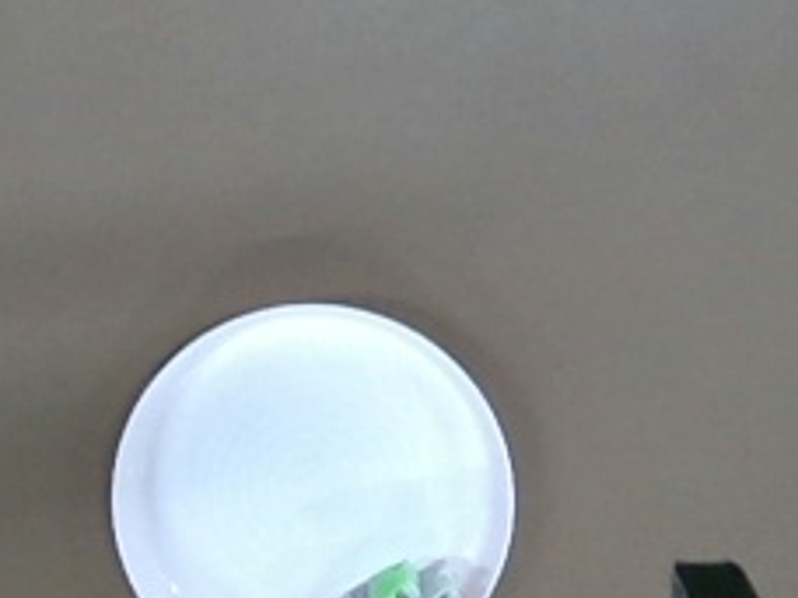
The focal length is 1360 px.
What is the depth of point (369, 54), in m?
0.626
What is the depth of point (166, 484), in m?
0.629
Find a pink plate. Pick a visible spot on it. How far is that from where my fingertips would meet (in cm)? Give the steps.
Where the fingertips would meet: at (272, 593), depth ≈ 16.4 cm
Pink plate: at (288, 463), depth ≈ 63.0 cm
Ahead = object depth − fingertip depth = 63.0 − 16.4 = 46.6 cm
Right of the fingertips ≈ -2.3 cm
Down from the fingertips ≈ 10.9 cm
Total distance = √(ahead² + right² + down²) = √(46.6² + (-2.3)² + 10.9²) = 47.9 cm
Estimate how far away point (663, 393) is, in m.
0.634
